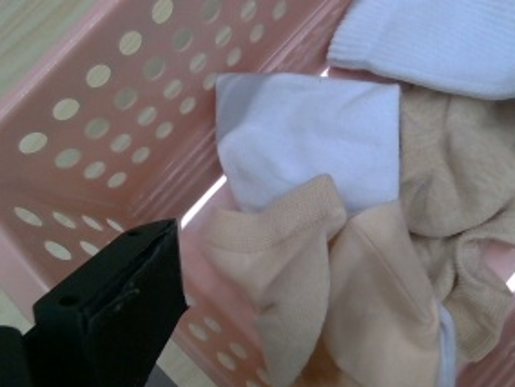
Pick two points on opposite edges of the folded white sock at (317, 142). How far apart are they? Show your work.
Actual span: about 8.0 cm
Endpoints: (217, 140), (398, 144)
Span in the image = sqrt((398 - 217)^2 + (144 - 140)^2) = 181 px
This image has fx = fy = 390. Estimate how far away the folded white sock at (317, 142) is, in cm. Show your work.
Distance from the camera = focal length * actual span / span in the image = 390 * 8.0 / 181 = 17.2 cm
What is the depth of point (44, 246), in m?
0.118
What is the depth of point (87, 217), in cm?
15.6
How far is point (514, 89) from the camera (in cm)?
15.5
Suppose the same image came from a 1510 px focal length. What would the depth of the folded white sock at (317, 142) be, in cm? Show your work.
Distance from the camera = focal length * actual span / span in the image = 1510 * 8.0 / 181 = 66.7 cm
